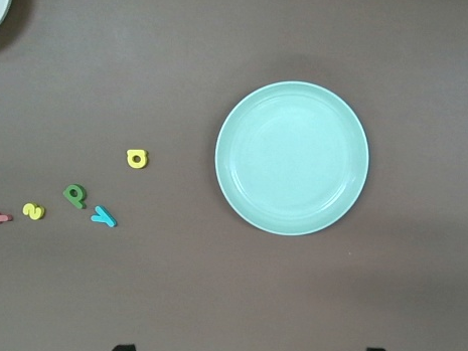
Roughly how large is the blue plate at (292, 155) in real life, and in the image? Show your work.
Actual size ≈ 19.9 cm
Edges: (291, 81), (291, 234)
Apparent size = 234 − 81 = 153 px
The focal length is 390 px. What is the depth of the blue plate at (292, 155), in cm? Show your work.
Distance = focal length × actual size / apparent size = 390 × 19.9 / 153 = 50.7 cm
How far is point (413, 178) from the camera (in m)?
0.53
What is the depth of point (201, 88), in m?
0.51
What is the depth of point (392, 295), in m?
0.57
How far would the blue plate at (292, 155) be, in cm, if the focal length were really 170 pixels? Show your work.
Distance = focal length × actual size / apparent size = 170 × 19.9 / 153 = 22.1 cm
